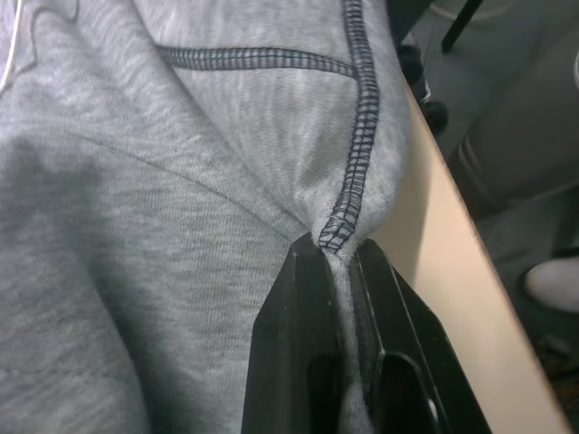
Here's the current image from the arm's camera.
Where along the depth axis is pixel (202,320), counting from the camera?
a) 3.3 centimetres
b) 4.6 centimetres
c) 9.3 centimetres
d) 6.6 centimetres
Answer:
c
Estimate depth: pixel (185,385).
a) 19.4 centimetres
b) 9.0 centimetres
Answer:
b
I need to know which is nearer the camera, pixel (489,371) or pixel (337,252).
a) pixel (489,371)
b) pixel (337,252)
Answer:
b
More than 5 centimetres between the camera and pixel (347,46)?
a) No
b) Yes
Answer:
b
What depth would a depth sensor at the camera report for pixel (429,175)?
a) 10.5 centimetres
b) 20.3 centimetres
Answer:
a
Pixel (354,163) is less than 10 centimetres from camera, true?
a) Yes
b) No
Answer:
a
